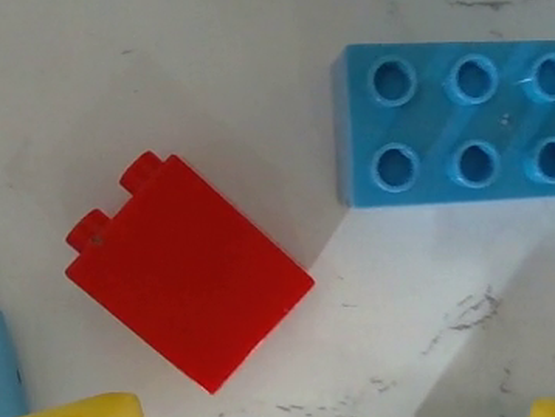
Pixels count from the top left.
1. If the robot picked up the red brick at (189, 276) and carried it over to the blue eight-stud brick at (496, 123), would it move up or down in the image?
up
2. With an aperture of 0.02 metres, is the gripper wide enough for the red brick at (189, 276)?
no
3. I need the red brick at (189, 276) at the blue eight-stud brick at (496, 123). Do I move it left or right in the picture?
right
